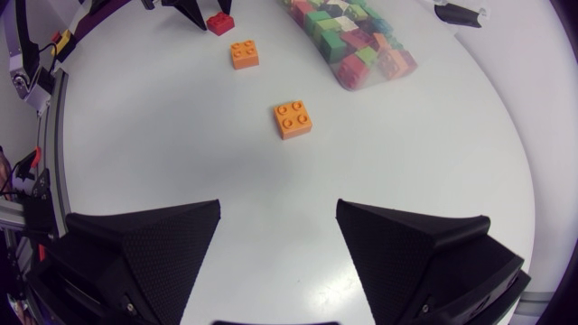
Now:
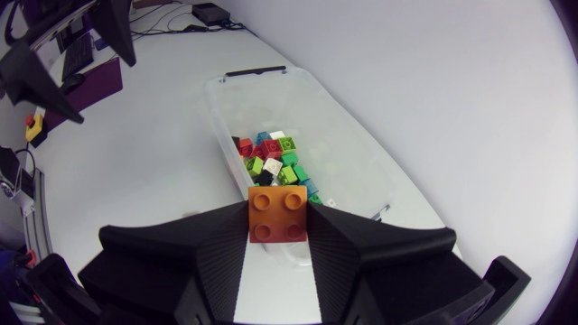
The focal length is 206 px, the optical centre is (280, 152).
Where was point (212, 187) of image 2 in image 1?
[268, 23]
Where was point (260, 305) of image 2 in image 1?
[334, 160]
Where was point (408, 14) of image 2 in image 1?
out of view
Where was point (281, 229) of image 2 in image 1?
moved
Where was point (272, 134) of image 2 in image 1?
out of view
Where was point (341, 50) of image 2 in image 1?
out of view
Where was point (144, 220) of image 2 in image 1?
[177, 63]
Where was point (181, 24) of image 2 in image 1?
out of view
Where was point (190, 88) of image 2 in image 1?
out of view
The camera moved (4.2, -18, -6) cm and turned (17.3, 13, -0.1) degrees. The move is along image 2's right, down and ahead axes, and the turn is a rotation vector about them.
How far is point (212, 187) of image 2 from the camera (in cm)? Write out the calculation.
Match in image 1: (268, 23)
Lens distortion: too large to triangulate
Depth by eye ≈ 37.4 cm
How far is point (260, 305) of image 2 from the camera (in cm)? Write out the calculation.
Match in image 1: (334, 160)
Lens distortion: too large to triangulate
Depth by eye ≈ 27.0 cm
